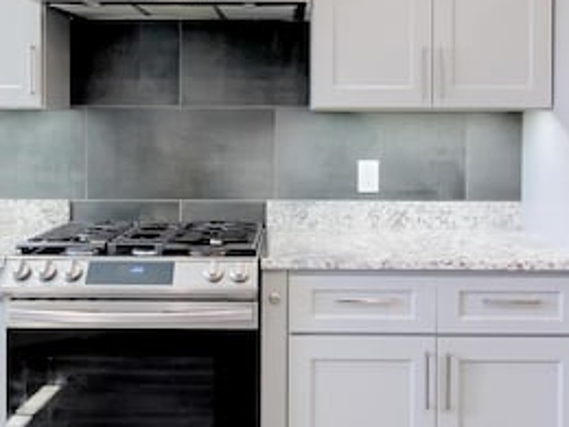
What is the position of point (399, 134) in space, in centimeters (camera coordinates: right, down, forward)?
(41, -29, 353)

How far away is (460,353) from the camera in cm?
290

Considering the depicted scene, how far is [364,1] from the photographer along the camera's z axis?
311 cm

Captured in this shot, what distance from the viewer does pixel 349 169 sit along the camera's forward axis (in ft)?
11.5

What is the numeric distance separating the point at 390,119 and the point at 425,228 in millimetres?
415

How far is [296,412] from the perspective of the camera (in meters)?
2.86

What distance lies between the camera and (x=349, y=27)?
10.2 ft

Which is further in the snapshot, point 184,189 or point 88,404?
point 184,189

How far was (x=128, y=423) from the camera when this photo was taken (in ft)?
8.87

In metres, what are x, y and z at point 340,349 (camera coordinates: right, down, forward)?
(0.16, 0.40, 2.87)

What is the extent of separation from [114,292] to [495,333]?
3.71 ft

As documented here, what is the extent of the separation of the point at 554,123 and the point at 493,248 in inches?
18.3

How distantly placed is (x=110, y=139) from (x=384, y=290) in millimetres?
1192

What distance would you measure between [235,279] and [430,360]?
639 mm

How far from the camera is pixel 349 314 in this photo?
2868mm

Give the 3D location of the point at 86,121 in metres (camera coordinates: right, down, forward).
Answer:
(-0.73, -0.34, 3.41)

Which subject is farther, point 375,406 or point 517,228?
point 517,228

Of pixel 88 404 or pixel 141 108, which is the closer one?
pixel 88 404

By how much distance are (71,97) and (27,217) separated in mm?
474

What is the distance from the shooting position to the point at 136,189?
344cm

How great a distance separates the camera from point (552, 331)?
2.93 m
